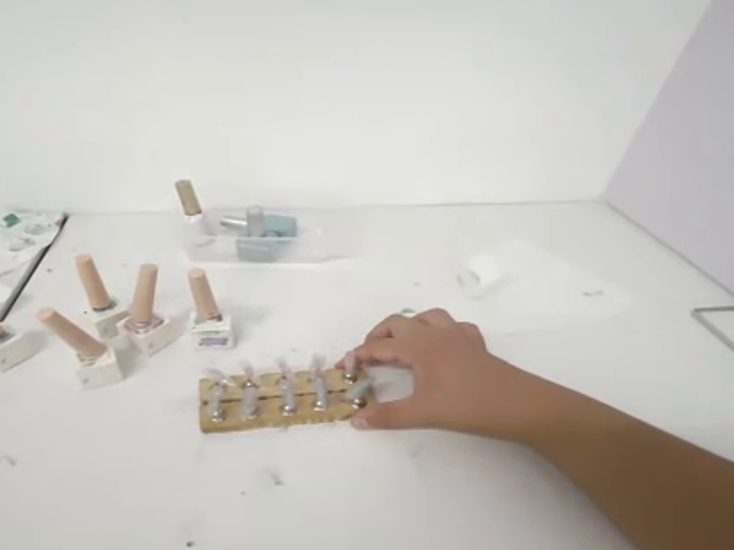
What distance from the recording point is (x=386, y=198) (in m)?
0.614

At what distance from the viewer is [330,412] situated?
36.4 centimetres

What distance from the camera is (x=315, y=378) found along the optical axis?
366 millimetres

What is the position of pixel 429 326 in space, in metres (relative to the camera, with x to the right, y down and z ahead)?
(0.040, 0.047, 0.409)

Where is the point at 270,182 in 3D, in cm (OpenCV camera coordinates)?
(-10.5, -12.9, 58.1)

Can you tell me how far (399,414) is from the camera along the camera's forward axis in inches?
13.62

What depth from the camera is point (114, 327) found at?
0.395 meters

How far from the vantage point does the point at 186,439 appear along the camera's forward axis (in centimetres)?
34.0

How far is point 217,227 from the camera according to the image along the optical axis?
1.802ft

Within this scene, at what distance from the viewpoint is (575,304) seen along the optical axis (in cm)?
49.1

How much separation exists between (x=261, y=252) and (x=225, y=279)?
0.046m

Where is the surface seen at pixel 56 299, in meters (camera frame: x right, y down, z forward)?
(-0.270, 0.030, 0.445)

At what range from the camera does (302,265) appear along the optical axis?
0.505m

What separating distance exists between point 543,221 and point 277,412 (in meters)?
0.391
